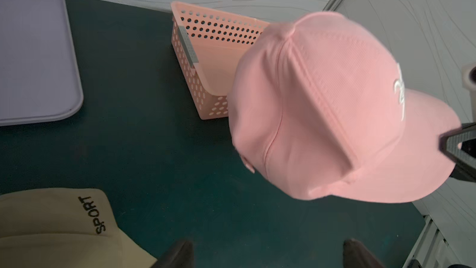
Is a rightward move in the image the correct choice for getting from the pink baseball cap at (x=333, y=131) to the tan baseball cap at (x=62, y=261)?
No.
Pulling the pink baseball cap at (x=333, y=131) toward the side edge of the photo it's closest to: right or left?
Right.
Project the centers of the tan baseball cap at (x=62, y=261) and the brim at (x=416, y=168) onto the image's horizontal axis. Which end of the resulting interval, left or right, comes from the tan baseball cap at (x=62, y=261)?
Left.
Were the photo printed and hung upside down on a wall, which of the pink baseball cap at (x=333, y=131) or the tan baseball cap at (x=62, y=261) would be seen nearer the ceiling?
The tan baseball cap.
